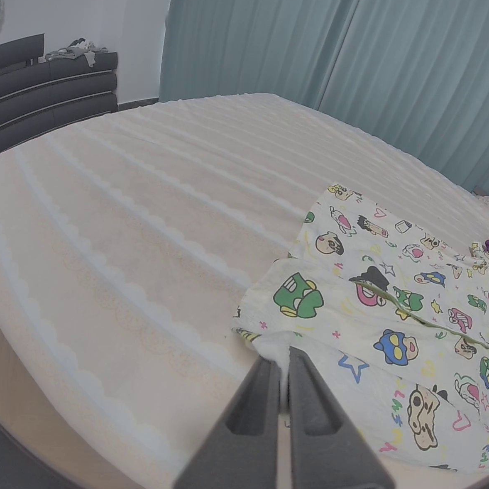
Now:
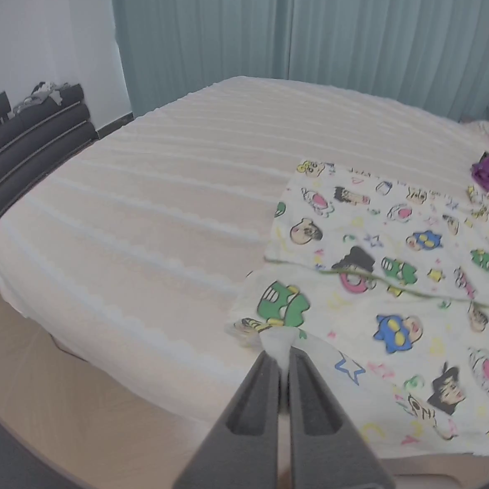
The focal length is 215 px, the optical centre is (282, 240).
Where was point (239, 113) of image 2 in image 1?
[262, 128]
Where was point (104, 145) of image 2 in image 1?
[112, 120]
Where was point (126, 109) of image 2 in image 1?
[154, 93]
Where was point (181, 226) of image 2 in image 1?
[157, 243]
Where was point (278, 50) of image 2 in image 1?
[316, 79]
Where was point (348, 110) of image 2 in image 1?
[372, 156]
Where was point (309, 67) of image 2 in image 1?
[342, 104]
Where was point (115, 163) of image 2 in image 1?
[114, 143]
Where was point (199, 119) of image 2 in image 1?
[219, 123]
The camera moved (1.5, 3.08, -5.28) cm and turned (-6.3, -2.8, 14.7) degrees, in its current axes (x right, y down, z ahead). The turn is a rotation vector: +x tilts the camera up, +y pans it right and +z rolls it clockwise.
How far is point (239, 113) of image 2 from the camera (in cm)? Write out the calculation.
Match in image 1: (262, 128)
Lens distortion: too large to triangulate
Depth ~ 59.1 cm
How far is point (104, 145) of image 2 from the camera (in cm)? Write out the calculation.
Match in image 1: (112, 120)
Lens distortion: too large to triangulate
Depth ~ 44.6 cm
